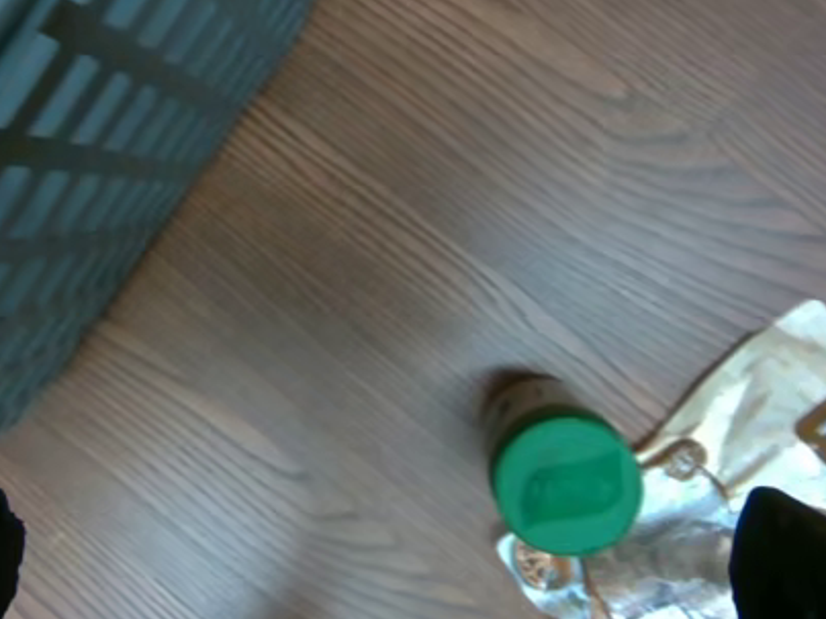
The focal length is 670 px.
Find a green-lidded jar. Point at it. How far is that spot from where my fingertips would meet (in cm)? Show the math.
Where the fingertips would meet: at (337, 529), depth ≈ 9.5 cm
Green-lidded jar: at (567, 474), depth ≈ 30.2 cm
Forward = object depth − fingertip depth = 30.2 − 9.5 = 20.7 cm
Right of the fingertips ≈ 10.3 cm
Down from the fingertips ≈ 4.9 cm
Distance = √(forward² + right² + down²) = √(20.7² + 10.3² + 4.9²) = 23.6 cm
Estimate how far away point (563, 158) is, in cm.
37.0
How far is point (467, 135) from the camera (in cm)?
37.6
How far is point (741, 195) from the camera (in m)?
0.36
